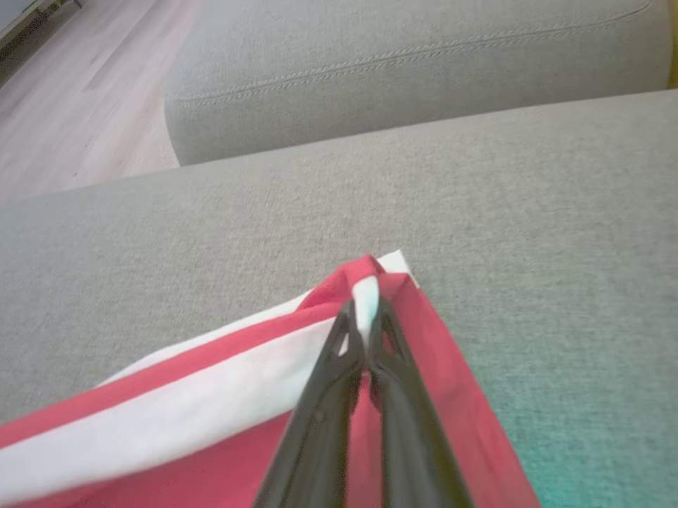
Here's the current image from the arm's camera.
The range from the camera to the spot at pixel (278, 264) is 16 cm.
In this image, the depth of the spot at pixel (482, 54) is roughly 32 cm.
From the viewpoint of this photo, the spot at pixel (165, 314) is 16 cm away.
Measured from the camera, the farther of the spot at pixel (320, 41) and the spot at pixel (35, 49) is the spot at pixel (35, 49).
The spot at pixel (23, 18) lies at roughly 203 cm from the camera.
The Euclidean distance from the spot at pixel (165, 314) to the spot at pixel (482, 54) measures 34 cm.
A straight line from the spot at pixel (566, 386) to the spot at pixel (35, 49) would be 316 cm long.
